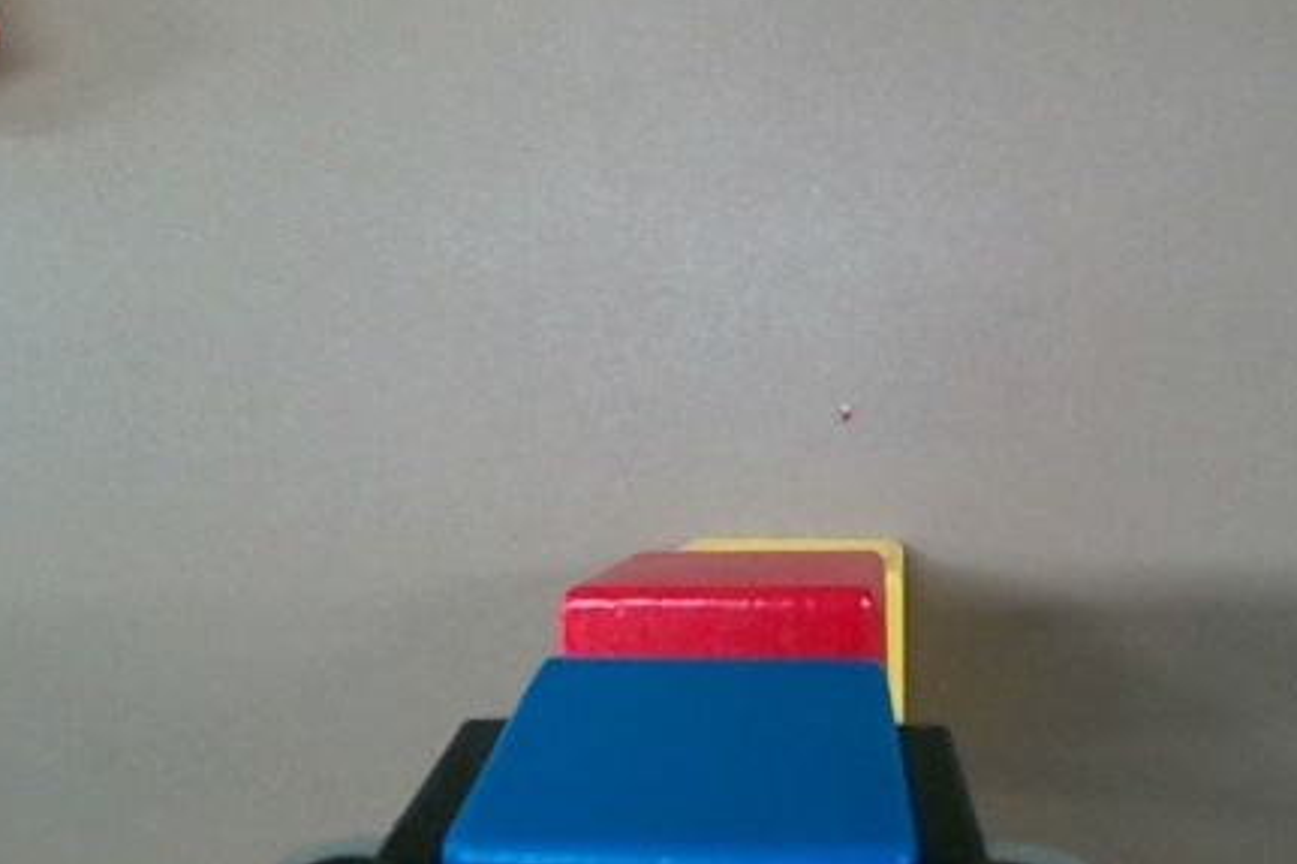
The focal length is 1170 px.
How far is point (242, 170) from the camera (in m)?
0.30
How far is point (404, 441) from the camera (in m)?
0.29
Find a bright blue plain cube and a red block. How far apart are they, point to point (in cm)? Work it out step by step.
Bright blue plain cube: at (678, 856), depth ≈ 12.3 cm
Red block: at (657, 603), depth ≈ 18.1 cm
Offset in the image plane ≈ 1.7 cm
Depth offset = 18.1 − 12.3 = 5.8 cm
Distance = √(offset in the image plane² + depth offset²) = √(1.7² + 5.8²) = 6.0 cm
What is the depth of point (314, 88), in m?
0.29
